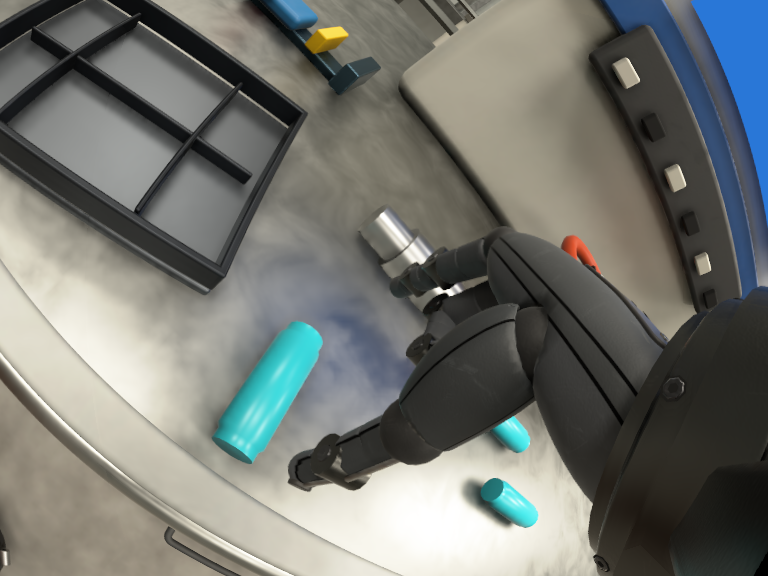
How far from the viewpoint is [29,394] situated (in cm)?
12.3

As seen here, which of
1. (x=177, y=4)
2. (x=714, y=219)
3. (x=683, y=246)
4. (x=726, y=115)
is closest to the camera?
(x=177, y=4)

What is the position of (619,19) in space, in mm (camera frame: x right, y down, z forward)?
(288, -328, 319)

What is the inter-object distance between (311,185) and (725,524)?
0.335m

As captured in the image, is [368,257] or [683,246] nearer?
[368,257]

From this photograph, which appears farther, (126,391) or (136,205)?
(136,205)

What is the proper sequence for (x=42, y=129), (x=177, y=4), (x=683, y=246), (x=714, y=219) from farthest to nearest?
1. (x=683, y=246)
2. (x=714, y=219)
3. (x=177, y=4)
4. (x=42, y=129)

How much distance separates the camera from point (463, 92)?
0.473m

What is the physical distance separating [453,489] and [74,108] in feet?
1.394

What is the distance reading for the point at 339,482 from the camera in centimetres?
10.2

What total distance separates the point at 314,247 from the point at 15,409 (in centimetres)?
92.0

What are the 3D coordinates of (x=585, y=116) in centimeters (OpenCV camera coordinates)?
(27.4, -23.3, 43.0)

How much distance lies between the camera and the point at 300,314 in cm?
26.5

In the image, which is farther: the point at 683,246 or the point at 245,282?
the point at 683,246

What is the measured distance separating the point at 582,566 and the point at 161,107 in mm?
805

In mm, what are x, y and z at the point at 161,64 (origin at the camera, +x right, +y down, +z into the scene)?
(-177, -178, 230)

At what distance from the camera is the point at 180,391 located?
7.28 inches

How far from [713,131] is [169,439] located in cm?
65.1

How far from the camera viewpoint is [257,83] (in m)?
0.271

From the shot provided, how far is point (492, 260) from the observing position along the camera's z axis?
0.345 feet

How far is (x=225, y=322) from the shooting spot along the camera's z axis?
221 millimetres

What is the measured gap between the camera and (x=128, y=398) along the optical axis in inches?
6.37

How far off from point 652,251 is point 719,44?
0.342 metres
